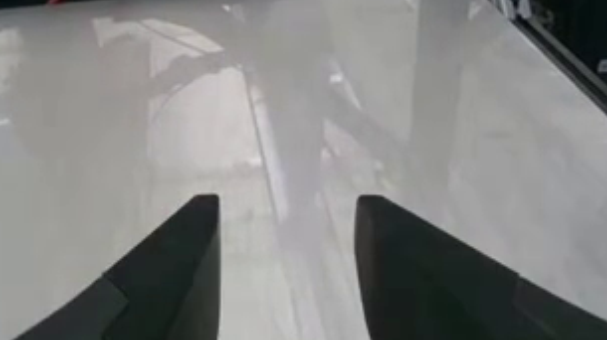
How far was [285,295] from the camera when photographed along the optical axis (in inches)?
10.71

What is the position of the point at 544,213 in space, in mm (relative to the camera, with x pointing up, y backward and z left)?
(-19, -311, -109)

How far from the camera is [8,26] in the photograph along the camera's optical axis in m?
0.476

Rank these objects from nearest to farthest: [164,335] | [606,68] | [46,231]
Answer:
[164,335]
[46,231]
[606,68]

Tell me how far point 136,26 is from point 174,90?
10.3 centimetres

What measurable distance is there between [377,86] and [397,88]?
1.2cm

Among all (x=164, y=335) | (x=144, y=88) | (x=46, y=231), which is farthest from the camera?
(x=144, y=88)

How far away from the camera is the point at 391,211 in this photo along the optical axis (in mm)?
101

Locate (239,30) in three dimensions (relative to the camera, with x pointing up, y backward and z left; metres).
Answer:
(0.102, -0.463, 0.047)

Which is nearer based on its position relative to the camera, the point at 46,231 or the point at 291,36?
the point at 46,231

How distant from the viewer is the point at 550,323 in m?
0.068

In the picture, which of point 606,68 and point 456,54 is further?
point 606,68

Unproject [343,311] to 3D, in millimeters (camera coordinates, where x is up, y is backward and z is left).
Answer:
(-56, -266, -15)

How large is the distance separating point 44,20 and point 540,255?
393 millimetres

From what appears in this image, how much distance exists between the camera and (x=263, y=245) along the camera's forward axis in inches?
11.55

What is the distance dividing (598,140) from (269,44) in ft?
0.692

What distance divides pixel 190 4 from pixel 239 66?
111mm

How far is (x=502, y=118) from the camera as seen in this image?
372 mm

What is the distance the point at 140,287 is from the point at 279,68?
35.7cm

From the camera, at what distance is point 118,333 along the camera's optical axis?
2.42 inches

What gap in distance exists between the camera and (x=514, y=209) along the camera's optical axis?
314mm

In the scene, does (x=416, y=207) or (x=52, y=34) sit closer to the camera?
(x=416, y=207)

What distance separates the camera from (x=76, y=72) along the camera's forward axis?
418 mm
